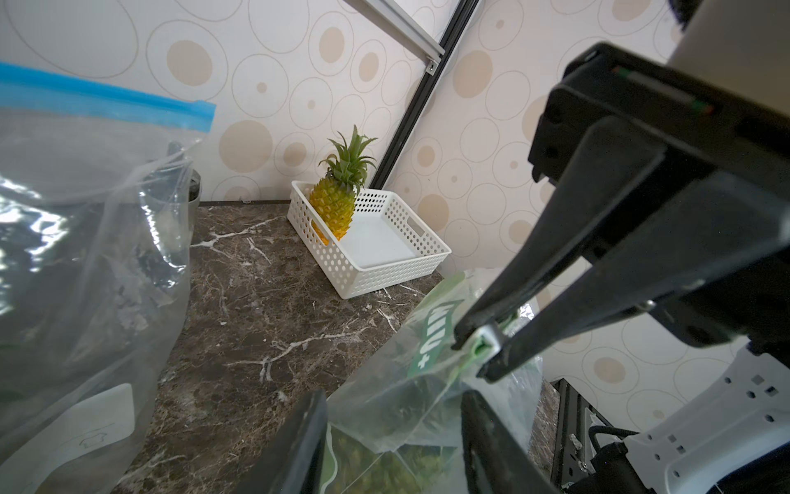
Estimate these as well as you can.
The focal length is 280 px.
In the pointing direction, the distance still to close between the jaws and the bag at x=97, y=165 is 4.3 centimetres.
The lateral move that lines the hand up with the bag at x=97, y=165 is 11.0 centimetres left.
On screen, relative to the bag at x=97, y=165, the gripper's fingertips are lower.
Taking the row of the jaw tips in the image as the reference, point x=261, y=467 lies below it.
